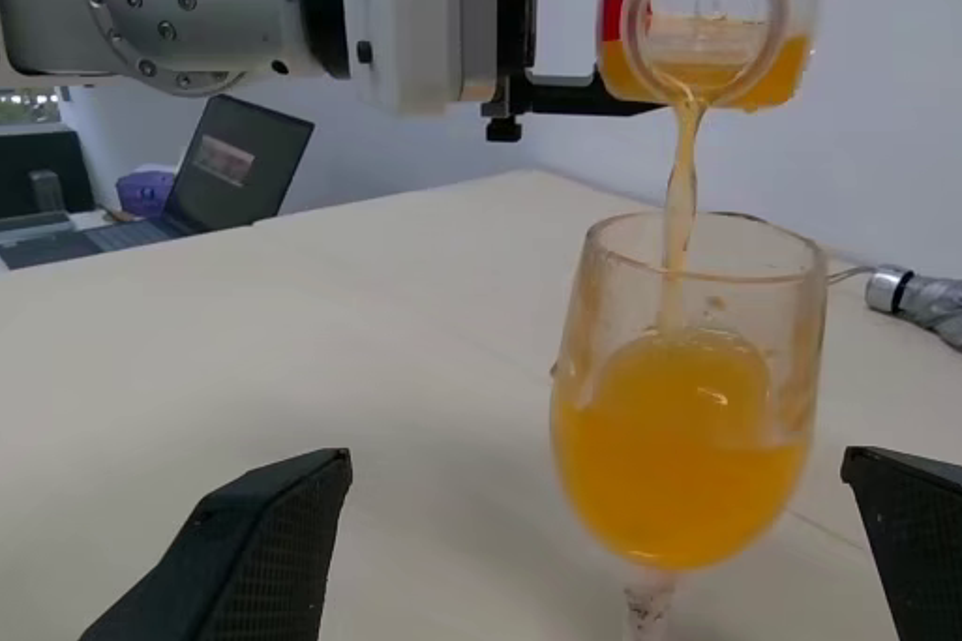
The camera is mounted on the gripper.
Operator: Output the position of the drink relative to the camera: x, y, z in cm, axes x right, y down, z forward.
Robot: (3.5, 1.4, 17.3)
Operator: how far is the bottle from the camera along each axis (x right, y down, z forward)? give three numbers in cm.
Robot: (4.6, -9.1, 17.4)
